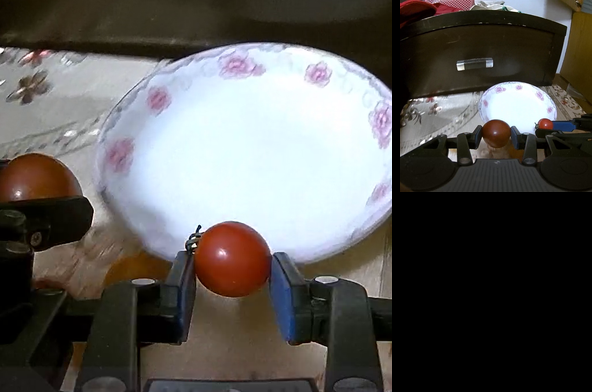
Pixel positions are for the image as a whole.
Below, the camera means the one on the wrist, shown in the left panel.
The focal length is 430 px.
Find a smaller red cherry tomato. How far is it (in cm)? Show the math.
Position in the image: (233, 259)
Endpoints: (233, 222), (233, 298)
Apparent span = 298 - 222 = 76 px
Actual span ≈ 2.5 cm
Depth = focal length * actual span / apparent span = 430 * 2.5 / 76 = 14.1 cm
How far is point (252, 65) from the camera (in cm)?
29.7
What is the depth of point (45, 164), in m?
0.15
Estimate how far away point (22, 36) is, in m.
0.38
